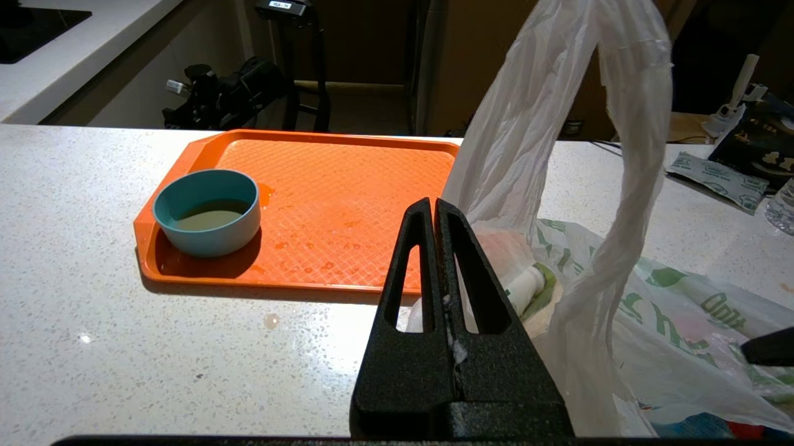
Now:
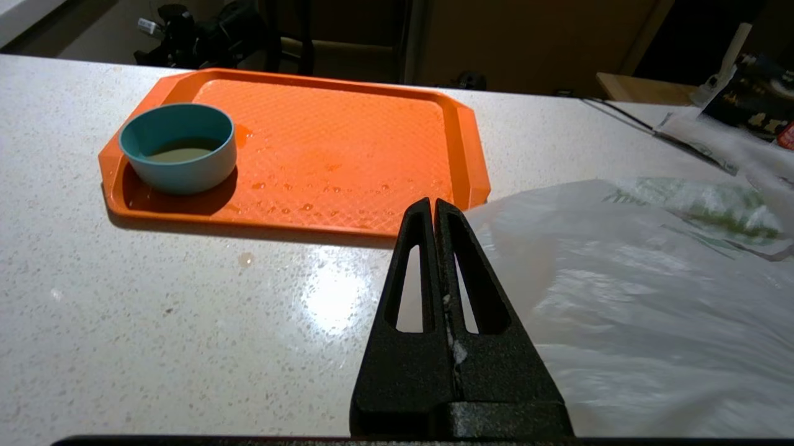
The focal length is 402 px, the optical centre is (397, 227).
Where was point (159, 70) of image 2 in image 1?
[187, 132]
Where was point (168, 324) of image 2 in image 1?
[199, 390]
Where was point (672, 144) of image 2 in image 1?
[686, 184]
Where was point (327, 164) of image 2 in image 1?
[346, 221]
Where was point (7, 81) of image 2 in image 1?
[52, 151]
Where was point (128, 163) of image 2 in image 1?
[160, 230]
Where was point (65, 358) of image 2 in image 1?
[103, 426]
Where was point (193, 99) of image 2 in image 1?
[219, 160]
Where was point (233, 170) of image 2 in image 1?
[257, 231]
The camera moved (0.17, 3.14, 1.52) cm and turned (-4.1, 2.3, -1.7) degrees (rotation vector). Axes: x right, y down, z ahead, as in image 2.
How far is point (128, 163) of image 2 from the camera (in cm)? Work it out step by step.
Same point in image 1: (160, 230)
Lens distortion: small
Corrected for the turn = (160, 230) rotated by (4.1, -2.3, 1.7) degrees = (137, 193)
Parallax in y = 193 - 163 = 30 px
Pixels from centre = 193 - 227 = -34 px
Depth = (focal length * move down - pixels from centre * move ahead) / parallax = (402 * 3.14 - (-34) * 1.52) / 30 = (1262.28 - (-51.68)) / 30 = 1313.96 / 30 = 43.8 cm
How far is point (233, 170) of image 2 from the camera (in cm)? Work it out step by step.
Same point in image 1: (257, 231)
Lens distortion: small
Corrected for the turn = (257, 231) rotated by (4.1, -2.3, 1.7) degrees = (239, 198)
Parallax in y = 198 - 170 = 28 px
Pixels from centre = 198 - 227 = -29 px
Depth = (focal length * move down - pixels from centre * move ahead) / parallax = (402 * 3.14 - (-29) * 1.52) / 28 = (1262.28 - (-44.08)) / 28 = 1306.36 / 28 = 46.7 cm
